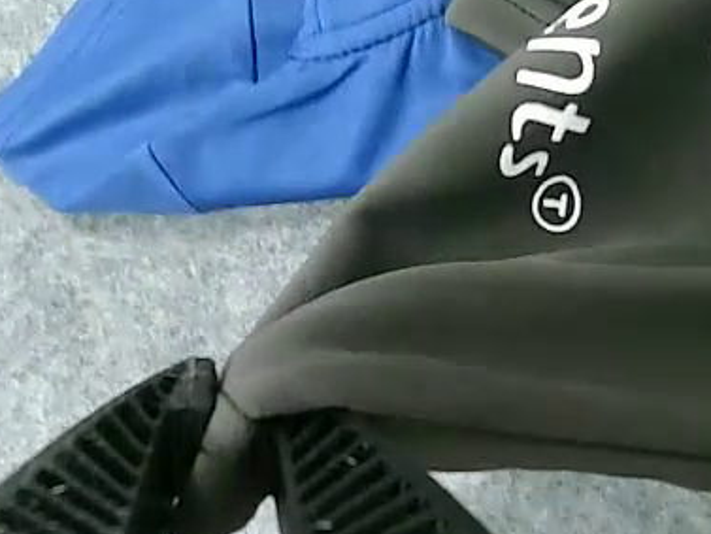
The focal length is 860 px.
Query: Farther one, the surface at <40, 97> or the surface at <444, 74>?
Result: The surface at <40, 97> is more distant.
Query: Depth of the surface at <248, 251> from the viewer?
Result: That's 26.0 cm.
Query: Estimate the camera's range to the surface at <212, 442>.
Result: Somewhere near 11.8 cm.
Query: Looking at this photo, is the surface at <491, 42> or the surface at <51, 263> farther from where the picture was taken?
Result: It's the surface at <51, 263>.
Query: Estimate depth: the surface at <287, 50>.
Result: 24.6 cm from the camera.
